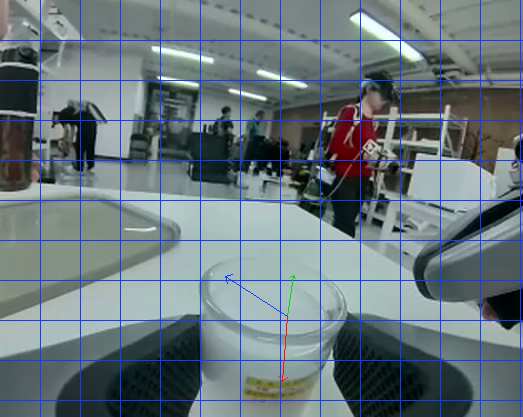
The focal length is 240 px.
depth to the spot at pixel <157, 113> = 4.75 m
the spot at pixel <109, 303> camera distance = 0.17 m
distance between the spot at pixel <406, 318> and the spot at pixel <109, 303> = 0.27 m
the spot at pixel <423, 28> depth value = 2.06 m
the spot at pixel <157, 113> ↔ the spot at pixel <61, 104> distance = 2.42 m
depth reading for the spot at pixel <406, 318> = 0.21 m
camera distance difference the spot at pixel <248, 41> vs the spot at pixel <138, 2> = 1.18 m
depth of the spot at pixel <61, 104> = 4.40 m
